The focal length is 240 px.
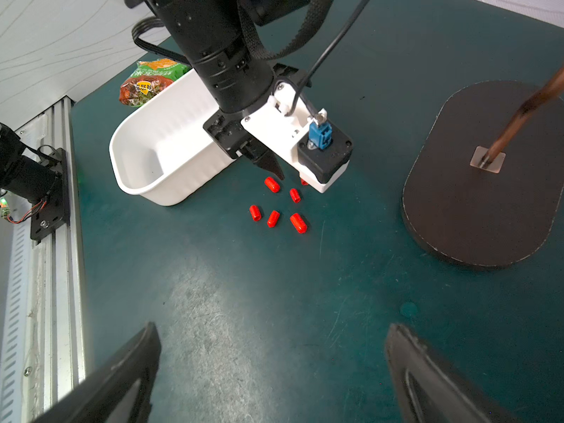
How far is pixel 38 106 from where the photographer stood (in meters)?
0.595

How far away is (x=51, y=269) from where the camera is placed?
0.367 meters

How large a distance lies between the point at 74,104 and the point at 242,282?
28.69 inches

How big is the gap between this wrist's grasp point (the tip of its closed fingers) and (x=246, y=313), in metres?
0.191

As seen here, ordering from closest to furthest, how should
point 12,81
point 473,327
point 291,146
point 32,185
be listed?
point 291,146 < point 473,327 < point 32,185 < point 12,81

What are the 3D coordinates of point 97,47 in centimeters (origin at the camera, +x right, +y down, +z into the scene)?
(-47.7, -39.4, 57.4)

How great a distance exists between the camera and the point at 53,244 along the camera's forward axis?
1.282 feet

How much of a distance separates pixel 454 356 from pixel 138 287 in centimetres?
36.4

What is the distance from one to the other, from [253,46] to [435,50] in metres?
0.359

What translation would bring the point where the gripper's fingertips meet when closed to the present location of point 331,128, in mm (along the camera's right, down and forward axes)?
(43, -110, 92)

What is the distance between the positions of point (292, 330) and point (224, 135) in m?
0.201

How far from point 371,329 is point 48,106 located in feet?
2.934

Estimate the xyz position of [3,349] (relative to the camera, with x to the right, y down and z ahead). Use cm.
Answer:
(-40.2, 18.5, 32.3)

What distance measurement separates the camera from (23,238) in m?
0.413

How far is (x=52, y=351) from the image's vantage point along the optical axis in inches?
12.02

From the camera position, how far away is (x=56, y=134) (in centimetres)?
54.0

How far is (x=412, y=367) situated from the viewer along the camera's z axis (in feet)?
0.252

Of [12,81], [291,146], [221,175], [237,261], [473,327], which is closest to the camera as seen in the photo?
[291,146]

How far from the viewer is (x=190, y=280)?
30.6 cm

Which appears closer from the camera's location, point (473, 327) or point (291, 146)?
point (291, 146)

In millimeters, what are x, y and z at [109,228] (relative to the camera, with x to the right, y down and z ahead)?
(-288, 25, 379)

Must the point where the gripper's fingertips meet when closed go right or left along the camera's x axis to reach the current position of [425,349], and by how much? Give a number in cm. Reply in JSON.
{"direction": "right", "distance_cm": 4.9}

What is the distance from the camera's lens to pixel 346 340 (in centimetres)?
24.3

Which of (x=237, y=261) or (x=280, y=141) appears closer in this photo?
(x=280, y=141)

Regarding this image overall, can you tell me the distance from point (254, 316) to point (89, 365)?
0.222m

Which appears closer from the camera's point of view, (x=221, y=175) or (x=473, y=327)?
(x=473, y=327)

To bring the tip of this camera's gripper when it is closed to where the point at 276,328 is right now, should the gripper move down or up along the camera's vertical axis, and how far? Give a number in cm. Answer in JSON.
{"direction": "down", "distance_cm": 6.9}
